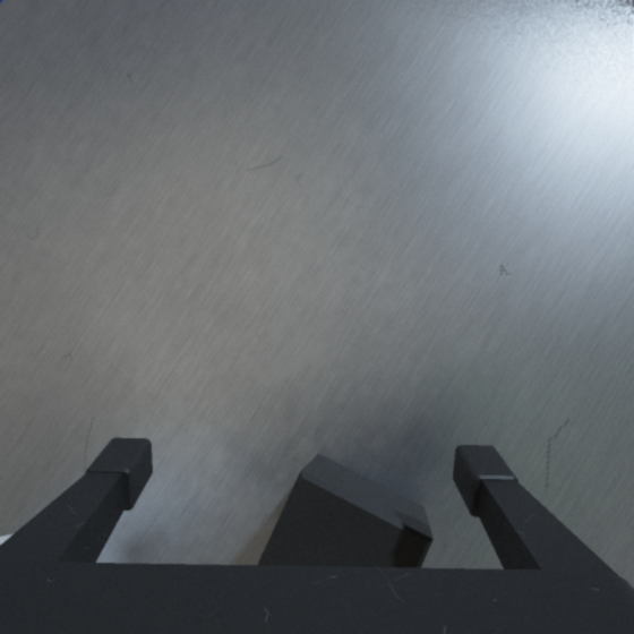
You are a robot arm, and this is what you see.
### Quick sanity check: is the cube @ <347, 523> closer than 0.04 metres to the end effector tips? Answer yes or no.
yes

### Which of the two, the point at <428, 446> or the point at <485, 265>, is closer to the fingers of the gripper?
the point at <428, 446>

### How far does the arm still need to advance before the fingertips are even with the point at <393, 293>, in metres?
approx. 0.06 metres

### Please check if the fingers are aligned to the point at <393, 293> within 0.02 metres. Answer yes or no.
no

